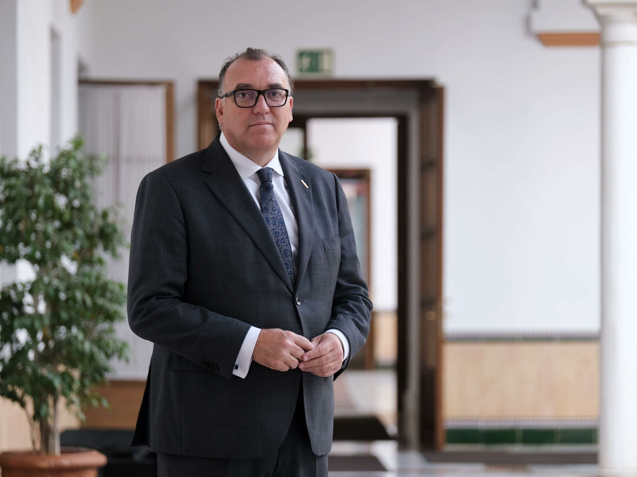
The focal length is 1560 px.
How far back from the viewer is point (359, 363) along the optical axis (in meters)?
22.3

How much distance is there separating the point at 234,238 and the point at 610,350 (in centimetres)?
537

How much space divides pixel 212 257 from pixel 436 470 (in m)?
7.31

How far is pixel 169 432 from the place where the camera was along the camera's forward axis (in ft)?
11.4

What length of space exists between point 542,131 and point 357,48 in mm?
1557

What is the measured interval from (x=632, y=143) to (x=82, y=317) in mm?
3247

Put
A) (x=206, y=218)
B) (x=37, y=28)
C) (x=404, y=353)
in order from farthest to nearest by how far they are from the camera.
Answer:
(x=404, y=353), (x=37, y=28), (x=206, y=218)

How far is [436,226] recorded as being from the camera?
38.2 feet

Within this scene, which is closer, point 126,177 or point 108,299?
point 108,299

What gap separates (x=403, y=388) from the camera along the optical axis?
14.9 meters

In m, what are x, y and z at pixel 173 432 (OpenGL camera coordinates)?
(-0.32, -0.43, -3.47)

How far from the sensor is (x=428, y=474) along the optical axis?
10309mm

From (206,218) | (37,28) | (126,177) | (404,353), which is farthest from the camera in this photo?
(404,353)

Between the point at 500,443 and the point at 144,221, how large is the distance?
8721mm

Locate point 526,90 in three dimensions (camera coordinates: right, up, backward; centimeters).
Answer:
(159, 113, -1191)

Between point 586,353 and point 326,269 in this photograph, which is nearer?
point 326,269

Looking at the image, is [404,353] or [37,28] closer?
[37,28]

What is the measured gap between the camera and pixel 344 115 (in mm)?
13636

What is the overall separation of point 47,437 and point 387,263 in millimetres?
15634

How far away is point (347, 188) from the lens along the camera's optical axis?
22.9m

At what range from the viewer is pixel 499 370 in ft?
38.9

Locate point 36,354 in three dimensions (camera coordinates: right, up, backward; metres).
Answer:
(-1.28, -0.52, -7.05)

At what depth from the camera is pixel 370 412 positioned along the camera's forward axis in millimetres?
15344
